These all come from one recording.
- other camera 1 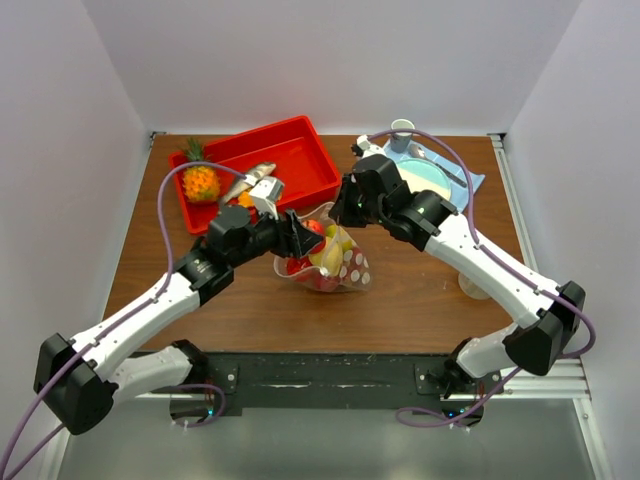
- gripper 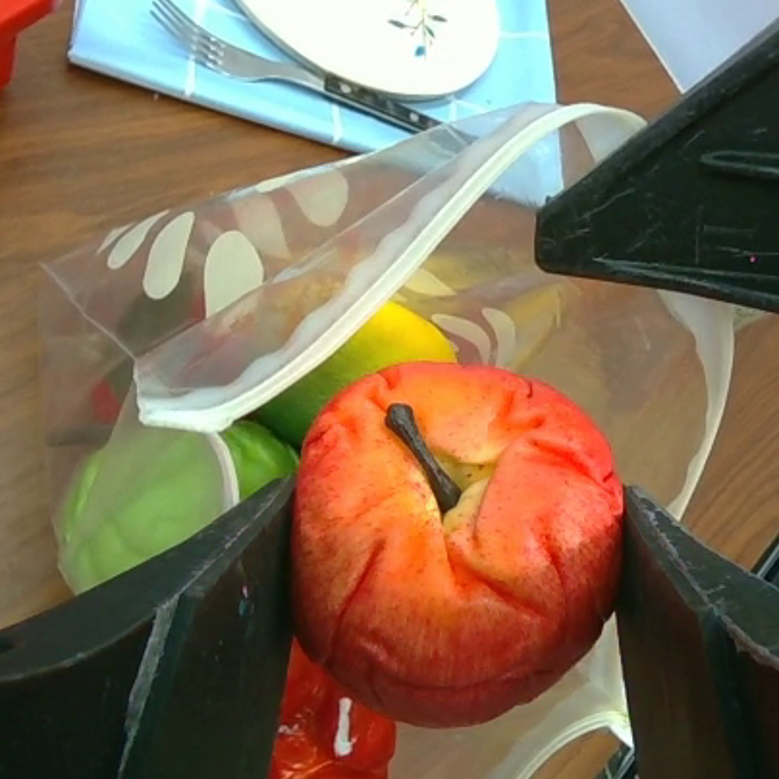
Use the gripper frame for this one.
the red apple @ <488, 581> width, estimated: 2.1 inches
